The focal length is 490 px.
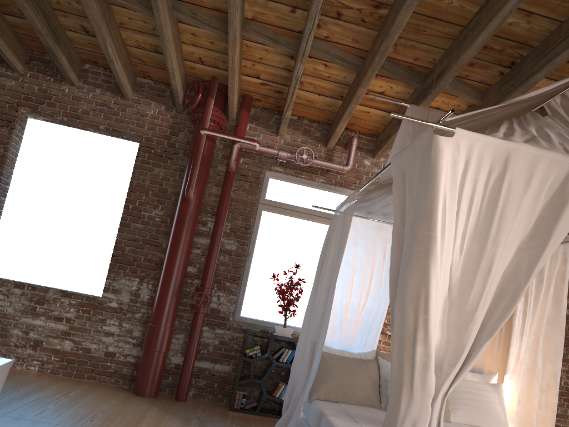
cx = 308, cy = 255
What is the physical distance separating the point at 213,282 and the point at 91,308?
1.30 metres

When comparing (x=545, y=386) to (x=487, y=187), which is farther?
(x=545, y=386)

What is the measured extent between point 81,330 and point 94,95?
258cm

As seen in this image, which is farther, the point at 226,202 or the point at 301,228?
the point at 301,228

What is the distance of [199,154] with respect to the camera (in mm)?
5094

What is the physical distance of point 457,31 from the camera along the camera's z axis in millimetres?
3791

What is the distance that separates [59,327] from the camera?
5181mm

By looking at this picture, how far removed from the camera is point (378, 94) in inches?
194

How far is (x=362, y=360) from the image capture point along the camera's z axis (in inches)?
164

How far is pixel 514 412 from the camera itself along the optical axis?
4254mm

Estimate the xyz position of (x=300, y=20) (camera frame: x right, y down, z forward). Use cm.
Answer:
(-8, -192, 401)

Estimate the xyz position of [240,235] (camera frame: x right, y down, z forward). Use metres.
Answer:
(-0.77, -0.23, 5.55)

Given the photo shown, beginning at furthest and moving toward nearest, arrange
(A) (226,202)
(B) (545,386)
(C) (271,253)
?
(C) (271,253)
(A) (226,202)
(B) (545,386)

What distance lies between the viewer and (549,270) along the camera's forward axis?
4116 millimetres

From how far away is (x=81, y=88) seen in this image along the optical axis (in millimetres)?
5426

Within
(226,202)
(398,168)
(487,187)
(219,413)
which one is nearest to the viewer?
(487,187)

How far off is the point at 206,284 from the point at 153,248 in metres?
0.77

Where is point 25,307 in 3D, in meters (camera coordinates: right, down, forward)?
(-2.98, 0.54, 5.15)

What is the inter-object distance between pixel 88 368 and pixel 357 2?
437 centimetres

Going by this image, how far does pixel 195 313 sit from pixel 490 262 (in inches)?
144

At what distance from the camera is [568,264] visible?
393cm

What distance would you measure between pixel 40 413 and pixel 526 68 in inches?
182

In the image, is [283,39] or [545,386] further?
[283,39]
